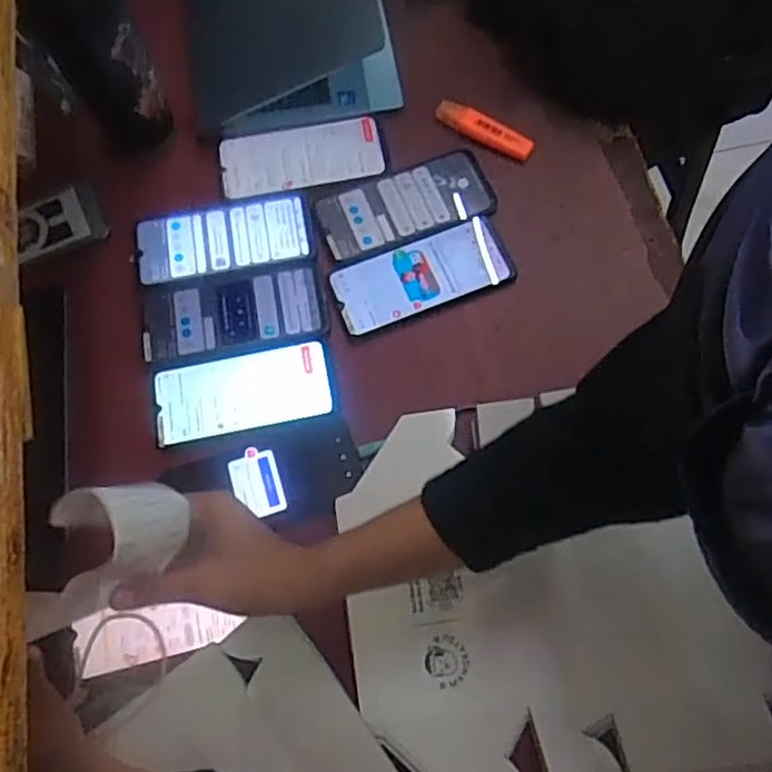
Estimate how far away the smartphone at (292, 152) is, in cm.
70.9
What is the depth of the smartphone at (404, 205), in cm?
68.4
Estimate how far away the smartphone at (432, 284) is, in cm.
65.4
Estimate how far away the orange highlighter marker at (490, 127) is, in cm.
70.5
